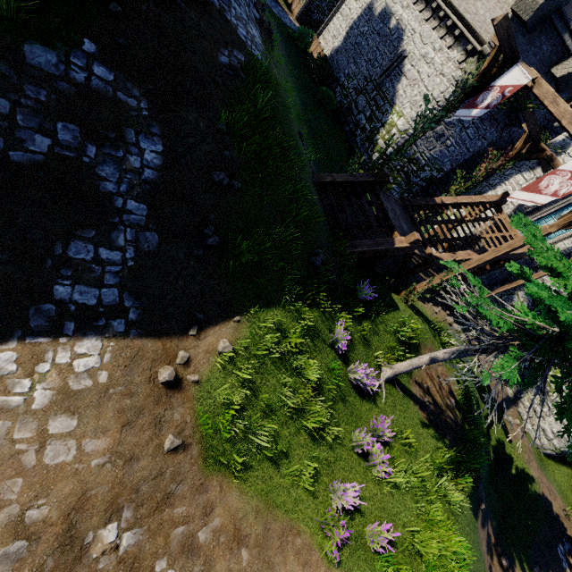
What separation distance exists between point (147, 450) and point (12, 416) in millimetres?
1730

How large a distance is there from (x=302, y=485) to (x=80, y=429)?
4155mm

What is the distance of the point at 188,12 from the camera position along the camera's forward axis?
6.52 m

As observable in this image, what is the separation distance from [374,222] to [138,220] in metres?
7.80

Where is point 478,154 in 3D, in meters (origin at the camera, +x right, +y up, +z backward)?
(13.14, 9.00, -19.52)

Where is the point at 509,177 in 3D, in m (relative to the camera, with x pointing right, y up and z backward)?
(13.66, 6.63, -17.45)

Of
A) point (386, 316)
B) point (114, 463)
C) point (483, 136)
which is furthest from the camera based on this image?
point (483, 136)

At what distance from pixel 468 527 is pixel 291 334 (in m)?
7.69

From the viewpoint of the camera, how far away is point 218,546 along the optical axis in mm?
4469

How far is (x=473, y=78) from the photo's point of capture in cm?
993

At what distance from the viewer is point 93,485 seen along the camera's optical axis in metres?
3.77

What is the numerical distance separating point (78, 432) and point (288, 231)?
5.25 meters

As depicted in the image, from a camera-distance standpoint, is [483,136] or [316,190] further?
[483,136]

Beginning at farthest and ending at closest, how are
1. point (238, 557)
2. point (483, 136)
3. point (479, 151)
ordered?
point (479, 151), point (483, 136), point (238, 557)

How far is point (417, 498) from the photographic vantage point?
702cm

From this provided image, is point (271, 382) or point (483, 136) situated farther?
point (483, 136)

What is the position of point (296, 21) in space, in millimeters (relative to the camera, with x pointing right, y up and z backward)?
(986, 25337, -27438)

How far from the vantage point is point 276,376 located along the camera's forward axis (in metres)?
6.03

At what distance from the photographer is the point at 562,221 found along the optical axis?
26.0ft

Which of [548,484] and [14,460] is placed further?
[548,484]

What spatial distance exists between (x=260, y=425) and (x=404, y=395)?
19.2 feet

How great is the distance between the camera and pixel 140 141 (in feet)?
17.3

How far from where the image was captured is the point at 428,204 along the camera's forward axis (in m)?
13.3
